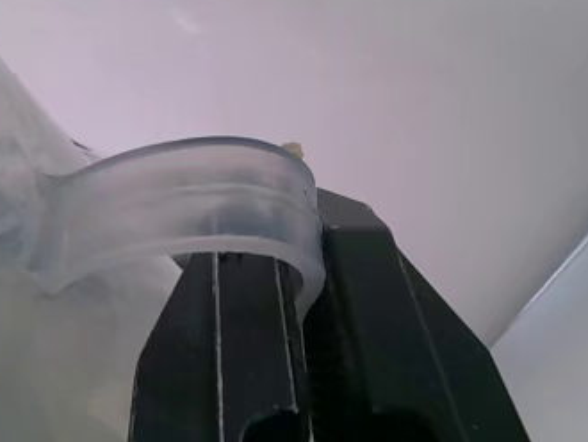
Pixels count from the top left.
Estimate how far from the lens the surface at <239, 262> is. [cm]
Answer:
Around 7.4 cm.
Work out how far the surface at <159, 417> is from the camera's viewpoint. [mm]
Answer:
The camera is 61 mm from the surface at <159, 417>.
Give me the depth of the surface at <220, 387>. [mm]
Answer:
Close to 63 mm.
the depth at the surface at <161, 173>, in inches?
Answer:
The camera is 3.1 in from the surface at <161, 173>.
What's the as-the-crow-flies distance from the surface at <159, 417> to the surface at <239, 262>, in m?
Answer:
Around 0.019 m, point to point.
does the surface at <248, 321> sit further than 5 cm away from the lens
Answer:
yes
